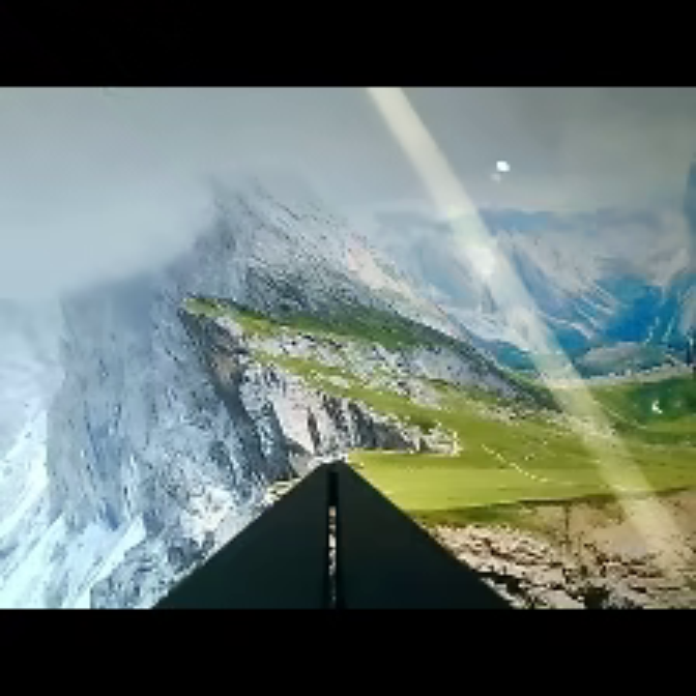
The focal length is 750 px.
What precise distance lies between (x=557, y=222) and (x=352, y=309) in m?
0.243

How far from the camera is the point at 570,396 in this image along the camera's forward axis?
647 mm

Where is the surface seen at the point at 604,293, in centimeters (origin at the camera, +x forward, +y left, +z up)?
(70.4, -26.5, 6.3)

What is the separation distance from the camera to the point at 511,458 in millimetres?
557

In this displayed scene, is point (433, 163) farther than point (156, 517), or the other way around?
point (433, 163)

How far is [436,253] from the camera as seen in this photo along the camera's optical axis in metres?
0.679

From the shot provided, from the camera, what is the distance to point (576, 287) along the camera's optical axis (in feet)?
2.298

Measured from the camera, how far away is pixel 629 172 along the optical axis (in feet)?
2.568

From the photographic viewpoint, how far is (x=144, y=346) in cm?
57.8

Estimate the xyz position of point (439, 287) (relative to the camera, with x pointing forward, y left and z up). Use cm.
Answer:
(66.4, -10.3, 6.5)

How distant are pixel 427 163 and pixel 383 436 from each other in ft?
0.949

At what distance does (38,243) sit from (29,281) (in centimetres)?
3.5

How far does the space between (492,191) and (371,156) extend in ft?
0.406

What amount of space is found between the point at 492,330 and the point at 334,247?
15.8 centimetres

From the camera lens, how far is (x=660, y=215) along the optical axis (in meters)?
0.766

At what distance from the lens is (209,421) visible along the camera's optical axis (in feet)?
1.851

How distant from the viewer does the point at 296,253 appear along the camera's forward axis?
644 mm

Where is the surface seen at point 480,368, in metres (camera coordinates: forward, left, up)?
(0.638, -0.134, -0.007)

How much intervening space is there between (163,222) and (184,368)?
0.135 metres
